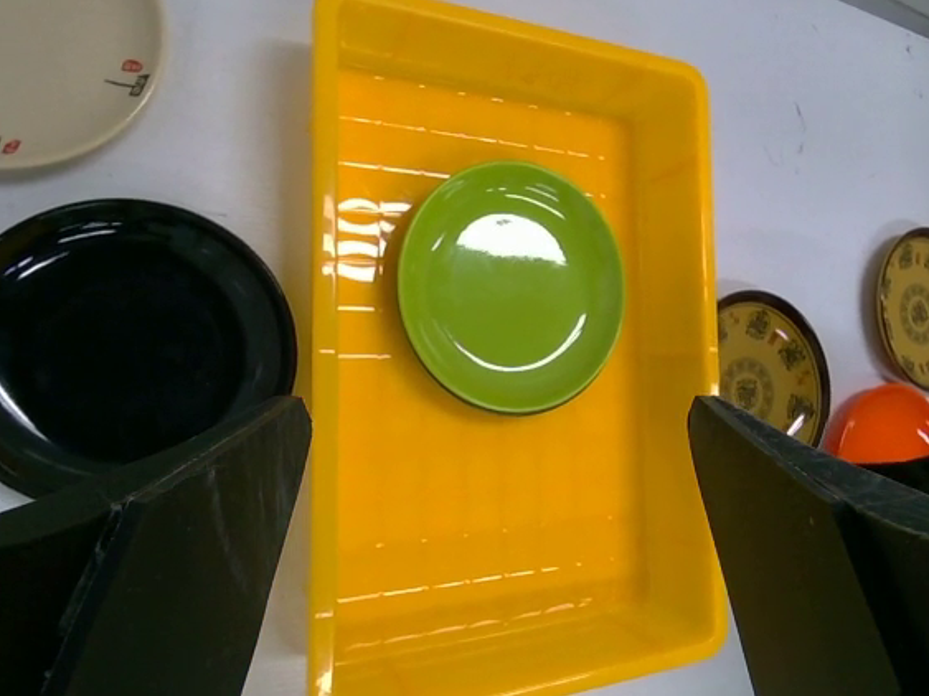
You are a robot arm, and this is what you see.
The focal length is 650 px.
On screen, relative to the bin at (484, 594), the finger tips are higher.
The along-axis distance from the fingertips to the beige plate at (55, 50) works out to 226 millimetres.
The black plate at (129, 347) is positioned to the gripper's left.
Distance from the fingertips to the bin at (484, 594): 277 millimetres.
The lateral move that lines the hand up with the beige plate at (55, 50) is 221 millimetres left.
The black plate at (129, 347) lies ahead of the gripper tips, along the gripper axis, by 114 millimetres.
